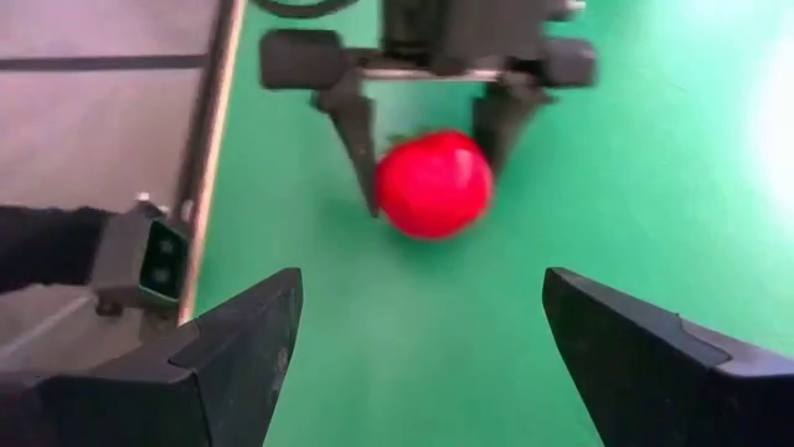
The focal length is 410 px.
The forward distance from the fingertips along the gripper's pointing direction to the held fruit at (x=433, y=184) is 11.6cm.
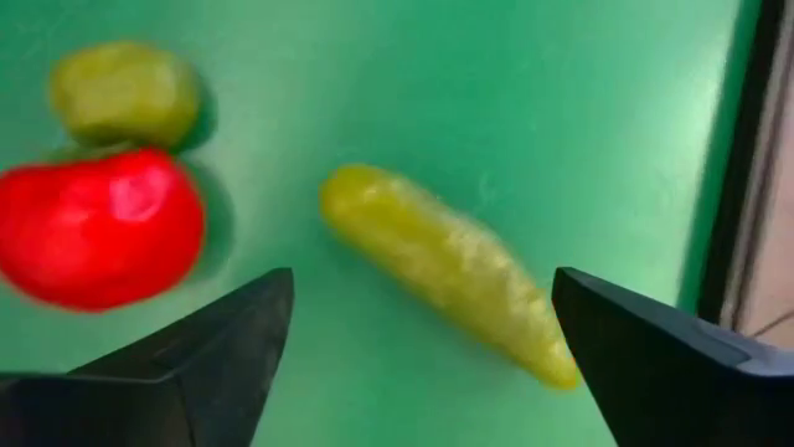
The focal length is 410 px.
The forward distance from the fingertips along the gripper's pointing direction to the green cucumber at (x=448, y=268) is 6.6cm.
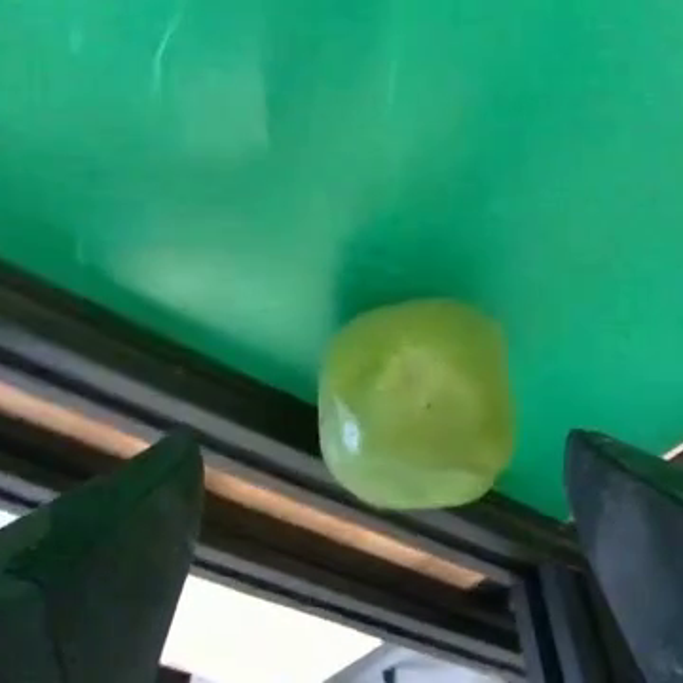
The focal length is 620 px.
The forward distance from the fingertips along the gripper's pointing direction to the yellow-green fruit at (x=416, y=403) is 2.0cm.
